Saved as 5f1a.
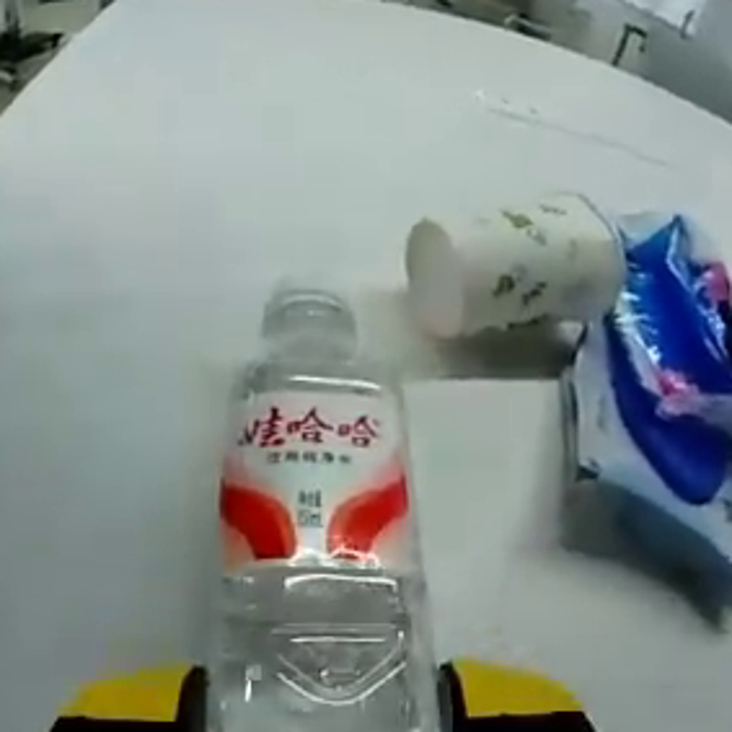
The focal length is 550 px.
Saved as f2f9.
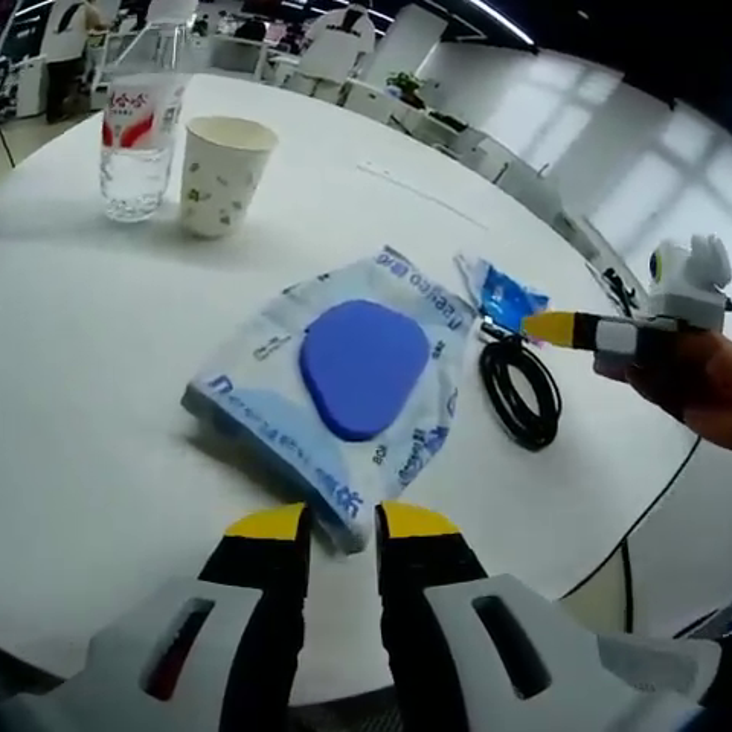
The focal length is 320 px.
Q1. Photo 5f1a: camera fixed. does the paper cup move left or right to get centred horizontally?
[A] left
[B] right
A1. A

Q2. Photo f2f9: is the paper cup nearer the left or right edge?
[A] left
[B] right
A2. A

